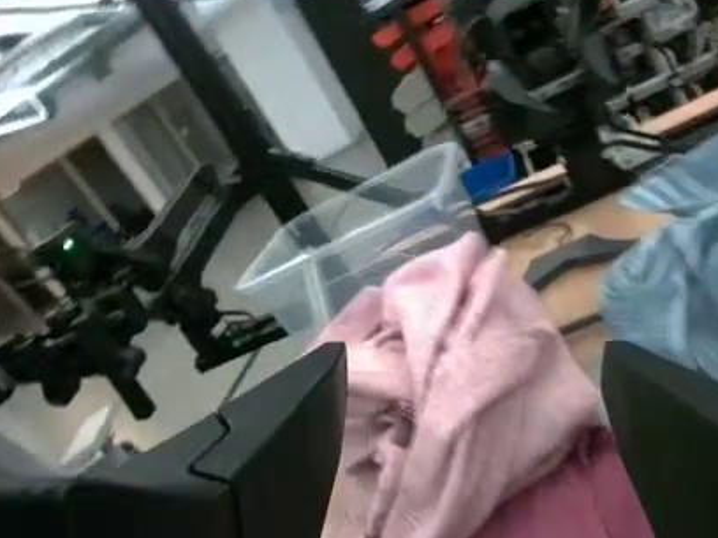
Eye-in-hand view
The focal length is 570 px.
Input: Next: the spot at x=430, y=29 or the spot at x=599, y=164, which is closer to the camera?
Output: spot at x=599, y=164
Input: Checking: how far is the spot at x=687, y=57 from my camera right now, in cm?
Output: 200.4
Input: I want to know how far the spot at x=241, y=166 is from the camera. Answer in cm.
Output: 73.3
